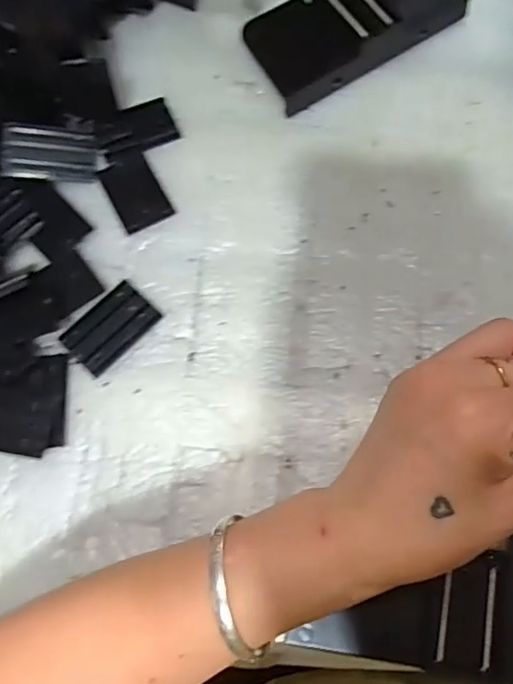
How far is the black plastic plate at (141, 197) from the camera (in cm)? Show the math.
Edge pixels: (116, 155), (154, 224)
Physical span ≈ 5.2 cm
Apparent span = √((154 − 116)² + (224 − 155)²) = 79 px
Focal length ≈ 540 px
Distance from the camera = focal length × physical span / apparent span = 540 × 5.2 / 79 = 35.5 cm
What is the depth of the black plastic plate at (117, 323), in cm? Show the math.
Edge pixels: (74, 361), (145, 298)
Physical span ≈ 5.8 cm
Apparent span = √((145 − 74)² + (361 − 298)²) = 95 px
Distance from the camera = focal length × physical span / apparent span = 540 × 5.8 / 95 = 33.0 cm
